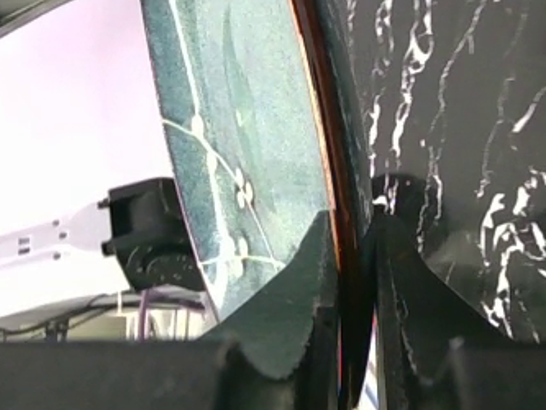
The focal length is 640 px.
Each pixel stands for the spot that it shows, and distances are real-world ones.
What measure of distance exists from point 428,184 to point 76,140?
56.2 cm

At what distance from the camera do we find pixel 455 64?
344mm

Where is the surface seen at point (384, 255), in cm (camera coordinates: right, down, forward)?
(2.0, 0.9, 11.4)

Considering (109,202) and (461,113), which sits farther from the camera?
(109,202)

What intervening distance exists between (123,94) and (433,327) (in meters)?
0.78

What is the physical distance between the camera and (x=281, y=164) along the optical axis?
0.18 metres

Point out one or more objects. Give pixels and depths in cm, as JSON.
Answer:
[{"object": "teal plate", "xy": [220, 18], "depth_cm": 19.5}]

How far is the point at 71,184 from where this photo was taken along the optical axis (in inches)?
33.50

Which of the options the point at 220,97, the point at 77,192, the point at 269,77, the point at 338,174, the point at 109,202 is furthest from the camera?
the point at 77,192

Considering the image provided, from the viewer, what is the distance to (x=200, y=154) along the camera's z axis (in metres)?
0.24

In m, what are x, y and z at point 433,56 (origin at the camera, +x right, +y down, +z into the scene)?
(0.094, -0.087, 0.364)

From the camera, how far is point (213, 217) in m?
0.25

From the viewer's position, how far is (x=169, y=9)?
22.7 cm

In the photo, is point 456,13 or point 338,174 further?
point 456,13

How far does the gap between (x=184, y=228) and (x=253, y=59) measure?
1.194 ft

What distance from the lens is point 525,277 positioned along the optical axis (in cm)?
29.8

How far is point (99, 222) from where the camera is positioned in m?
0.54

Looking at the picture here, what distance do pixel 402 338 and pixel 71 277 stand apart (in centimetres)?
48.6
